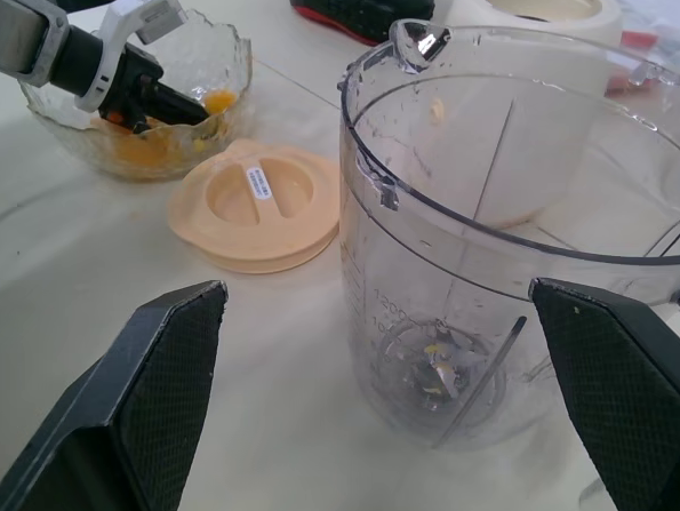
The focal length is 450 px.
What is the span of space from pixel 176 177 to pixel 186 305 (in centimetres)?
32.1

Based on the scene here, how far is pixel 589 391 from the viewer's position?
7.7 cm

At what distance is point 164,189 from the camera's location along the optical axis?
0.360 metres

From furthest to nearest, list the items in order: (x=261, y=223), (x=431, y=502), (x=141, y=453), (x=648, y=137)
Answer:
1. (x=261, y=223)
2. (x=431, y=502)
3. (x=648, y=137)
4. (x=141, y=453)

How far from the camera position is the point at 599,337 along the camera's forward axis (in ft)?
0.244

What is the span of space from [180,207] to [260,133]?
125 mm

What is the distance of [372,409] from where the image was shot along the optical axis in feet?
0.804

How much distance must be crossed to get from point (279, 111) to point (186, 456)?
1.340 feet

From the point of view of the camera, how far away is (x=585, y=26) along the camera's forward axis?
11.04 inches

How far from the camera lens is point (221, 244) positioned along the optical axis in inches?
12.22

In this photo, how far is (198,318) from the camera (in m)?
0.083

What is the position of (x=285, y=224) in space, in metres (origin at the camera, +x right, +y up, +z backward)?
(-0.039, 0.022, -0.324)

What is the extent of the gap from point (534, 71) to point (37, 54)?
0.306m

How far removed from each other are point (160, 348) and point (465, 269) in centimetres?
7.5

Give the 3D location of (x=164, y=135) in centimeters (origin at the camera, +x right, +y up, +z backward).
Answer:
(-13.8, 9.4, -34.8)

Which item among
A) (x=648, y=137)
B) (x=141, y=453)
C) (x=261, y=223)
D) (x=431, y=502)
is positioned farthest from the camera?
(x=261, y=223)

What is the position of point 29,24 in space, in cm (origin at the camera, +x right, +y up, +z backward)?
(-19.7, 14.6, -27.8)

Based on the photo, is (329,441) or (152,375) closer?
(152,375)

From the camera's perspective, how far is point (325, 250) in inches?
12.60

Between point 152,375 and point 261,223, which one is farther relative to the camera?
point 261,223

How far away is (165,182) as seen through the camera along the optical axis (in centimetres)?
36.7

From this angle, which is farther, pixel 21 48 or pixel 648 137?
pixel 21 48

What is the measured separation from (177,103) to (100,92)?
0.062m
